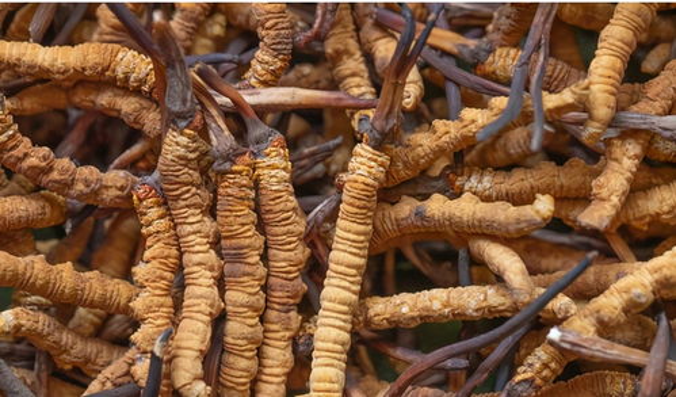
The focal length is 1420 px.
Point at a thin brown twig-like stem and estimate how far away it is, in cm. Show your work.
Location: (488, 335)
Opposite edges: (385, 394), (596, 254)
Size in the image = √((596 − 385)² + (394 − 254)²) = 253 px
Real size ≈ 3.1 cm
Distance = focal length × real size ÷ size in the image = 1420 × 3.1 ÷ 253 = 17.4 cm
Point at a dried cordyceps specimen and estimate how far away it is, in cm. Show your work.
Location: (359, 221)
Opposite edges: (316, 392), (408, 10)
Size in the image = √((408 − 316)² + (392 − 10)²) = 393 px
Real size ≈ 4.9 cm
Distance = focal length × real size ÷ size in the image = 1420 × 4.9 ÷ 393 = 17.7 cm
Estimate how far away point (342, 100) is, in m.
0.18
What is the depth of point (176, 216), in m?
0.18
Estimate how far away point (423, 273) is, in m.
0.20
